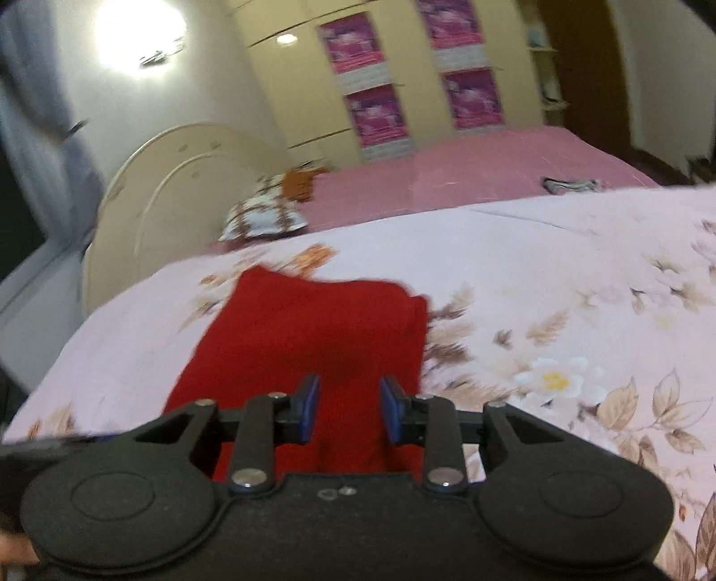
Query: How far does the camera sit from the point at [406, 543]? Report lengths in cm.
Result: 4.1
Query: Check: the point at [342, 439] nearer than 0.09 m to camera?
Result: No.
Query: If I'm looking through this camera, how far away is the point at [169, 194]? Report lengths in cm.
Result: 133.6
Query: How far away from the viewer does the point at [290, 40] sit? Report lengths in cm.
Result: 195.0
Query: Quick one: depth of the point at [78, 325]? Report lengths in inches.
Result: 36.5
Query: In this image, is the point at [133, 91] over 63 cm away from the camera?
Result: Yes.
